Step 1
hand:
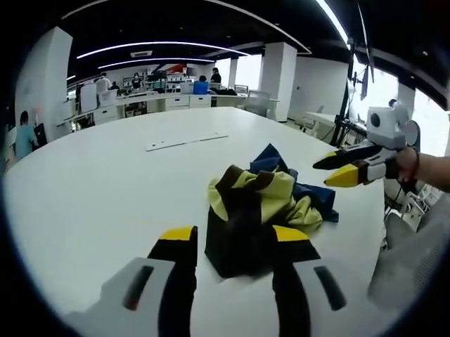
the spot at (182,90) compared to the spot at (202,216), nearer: the spot at (202,216)
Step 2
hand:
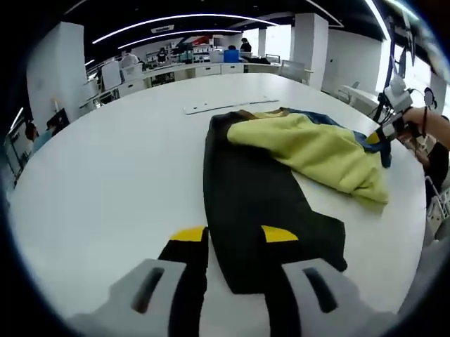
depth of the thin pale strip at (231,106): 37 centimetres
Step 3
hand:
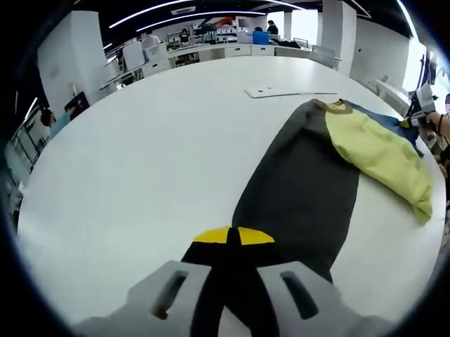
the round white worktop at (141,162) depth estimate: 19 centimetres
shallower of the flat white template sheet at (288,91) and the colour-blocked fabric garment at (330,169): the colour-blocked fabric garment
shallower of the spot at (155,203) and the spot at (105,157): the spot at (155,203)
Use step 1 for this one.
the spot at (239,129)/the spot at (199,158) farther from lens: the spot at (239,129)
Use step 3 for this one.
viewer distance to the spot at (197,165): 18 centimetres
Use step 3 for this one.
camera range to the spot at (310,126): 20 centimetres
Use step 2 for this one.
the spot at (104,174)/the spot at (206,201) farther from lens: the spot at (104,174)
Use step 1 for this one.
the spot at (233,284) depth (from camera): 13 centimetres
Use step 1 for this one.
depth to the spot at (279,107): 403 centimetres
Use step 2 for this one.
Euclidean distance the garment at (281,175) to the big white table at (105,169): 30 centimetres
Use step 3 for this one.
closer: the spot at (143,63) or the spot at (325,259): the spot at (325,259)
